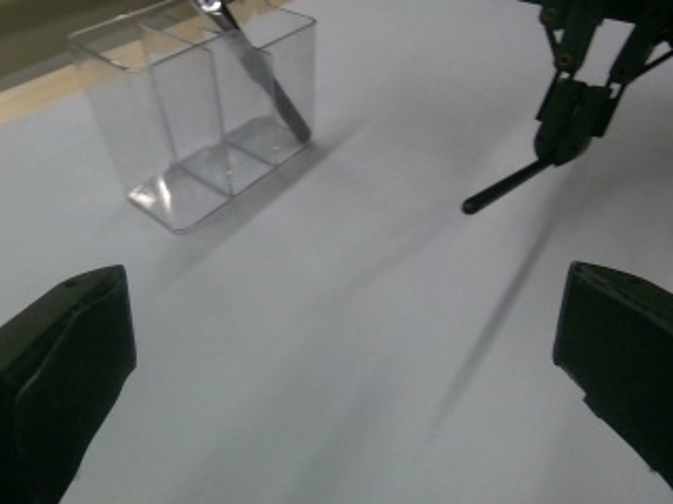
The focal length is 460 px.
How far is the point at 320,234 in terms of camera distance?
0.877ft

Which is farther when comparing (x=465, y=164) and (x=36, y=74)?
(x=36, y=74)

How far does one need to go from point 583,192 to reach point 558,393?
0.153m

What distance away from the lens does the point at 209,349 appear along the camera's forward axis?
0.694ft

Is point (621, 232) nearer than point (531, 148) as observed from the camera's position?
Yes

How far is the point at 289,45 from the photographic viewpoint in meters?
0.255

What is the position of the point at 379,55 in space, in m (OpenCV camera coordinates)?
(0.039, -0.184, 0.430)

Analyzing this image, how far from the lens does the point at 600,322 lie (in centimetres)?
8.5

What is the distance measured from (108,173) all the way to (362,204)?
6.76 inches

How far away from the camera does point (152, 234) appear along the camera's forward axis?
26.0 centimetres

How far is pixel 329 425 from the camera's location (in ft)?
0.626

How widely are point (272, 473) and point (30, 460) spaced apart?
5.26 inches

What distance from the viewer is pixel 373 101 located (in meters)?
0.373

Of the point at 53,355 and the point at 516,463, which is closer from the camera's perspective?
the point at 53,355

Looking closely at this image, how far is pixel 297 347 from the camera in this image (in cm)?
21.5

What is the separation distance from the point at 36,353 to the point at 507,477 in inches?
7.04

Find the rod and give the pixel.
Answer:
(503, 190)

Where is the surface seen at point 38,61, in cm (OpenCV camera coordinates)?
(-90.1, -57.8, 130.5)
